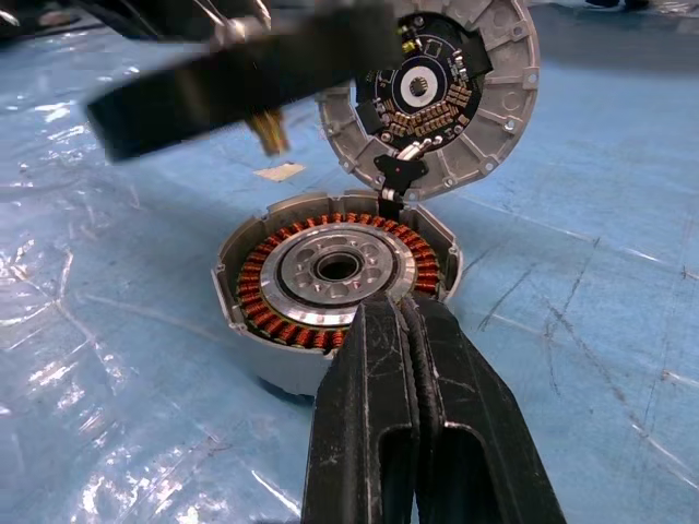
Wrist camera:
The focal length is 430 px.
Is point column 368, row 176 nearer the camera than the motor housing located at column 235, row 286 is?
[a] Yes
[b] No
b
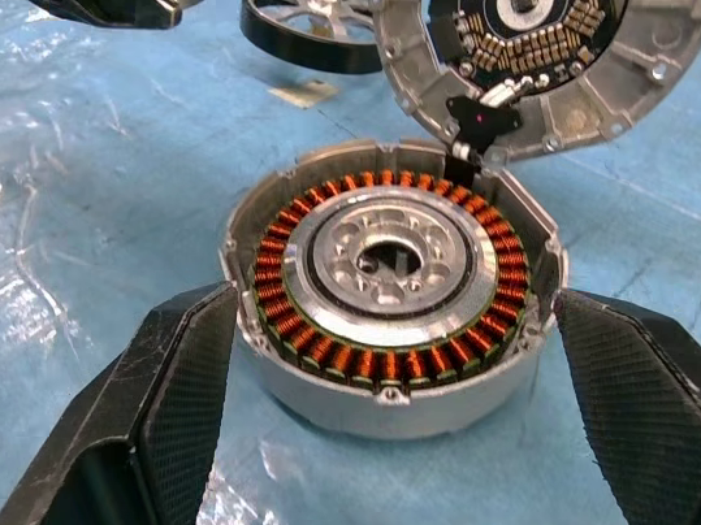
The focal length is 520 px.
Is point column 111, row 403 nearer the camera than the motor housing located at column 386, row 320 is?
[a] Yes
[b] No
a
